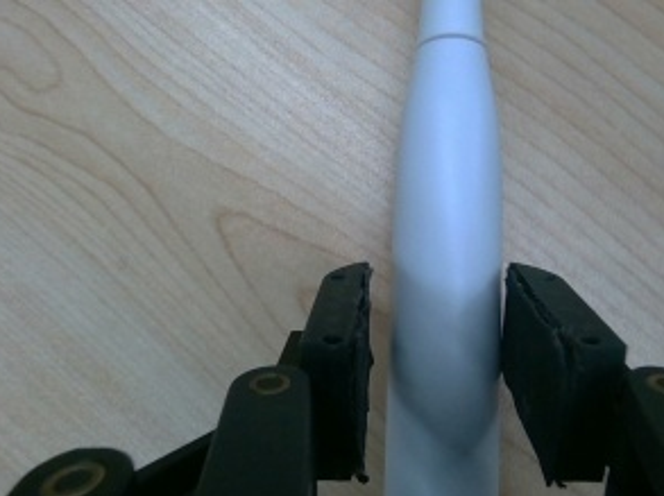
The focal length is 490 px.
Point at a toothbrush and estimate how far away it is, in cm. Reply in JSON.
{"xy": [440, 483], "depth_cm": 8.8}
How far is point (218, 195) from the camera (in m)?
0.12
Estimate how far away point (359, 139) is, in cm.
12.5
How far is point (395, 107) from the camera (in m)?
0.12
